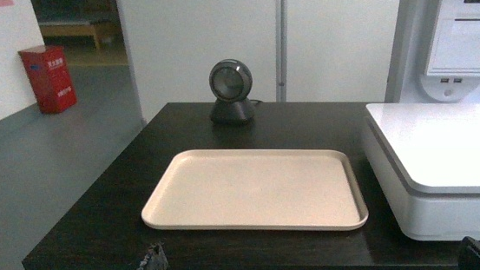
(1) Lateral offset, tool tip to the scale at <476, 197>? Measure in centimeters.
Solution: right by 20.9 cm
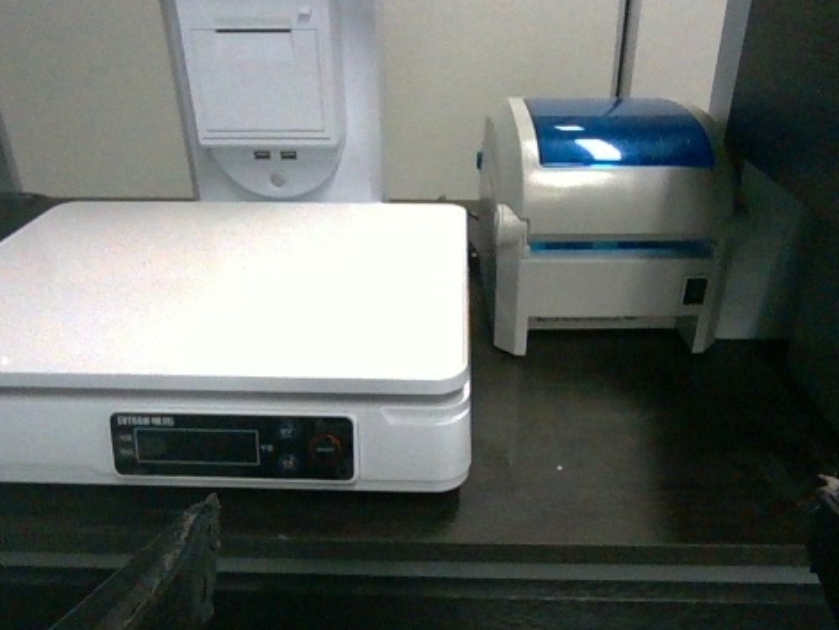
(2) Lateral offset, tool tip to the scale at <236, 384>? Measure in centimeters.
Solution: left by 11.7 cm
